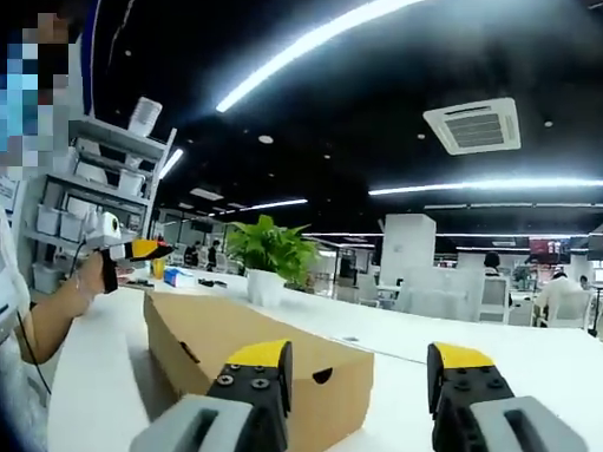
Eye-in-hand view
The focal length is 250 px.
distance from camera to pixel (x=522, y=95)? Answer in meters.
1.41
how far away is the closed brown cardboard shoe box seen at (x=333, y=403) from the camera in this shot
Answer in meters.
0.16
how far between the closed brown cardboard shoe box seen at (x=333, y=403) and pixel (x=563, y=266)
Answer in meters.
3.49
What distance separates pixel (x=471, y=229) from pixel (x=531, y=174)? Answer in meters.
2.45
Pixel (x=563, y=266) is how far from the camera? Answer in meters.
1.70
Estimate depth: pixel (x=531, y=174). Answer in meters.
2.40
